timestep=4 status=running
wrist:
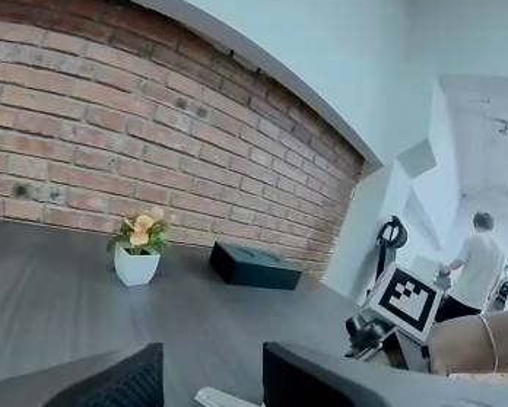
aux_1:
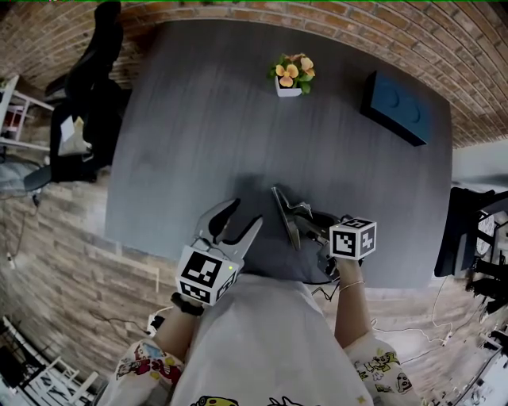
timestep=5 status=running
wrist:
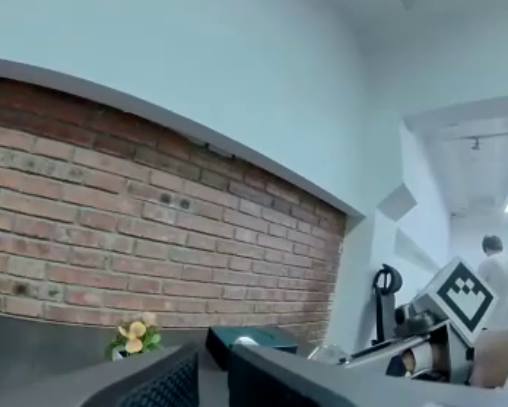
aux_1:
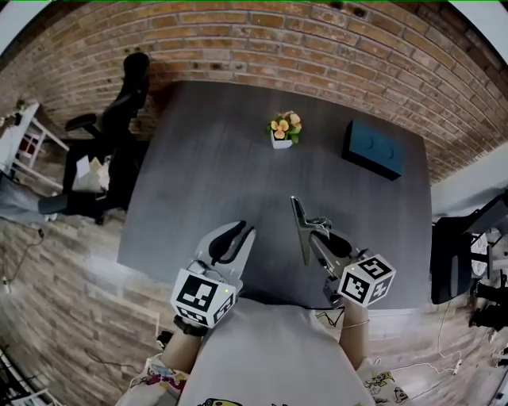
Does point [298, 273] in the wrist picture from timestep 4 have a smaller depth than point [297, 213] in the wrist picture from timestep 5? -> yes
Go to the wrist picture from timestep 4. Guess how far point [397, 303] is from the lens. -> 188 mm
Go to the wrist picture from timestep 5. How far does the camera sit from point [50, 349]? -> 296 mm
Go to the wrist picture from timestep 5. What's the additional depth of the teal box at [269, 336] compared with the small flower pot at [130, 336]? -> 295 mm
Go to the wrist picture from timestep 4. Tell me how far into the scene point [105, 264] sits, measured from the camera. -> 386 mm
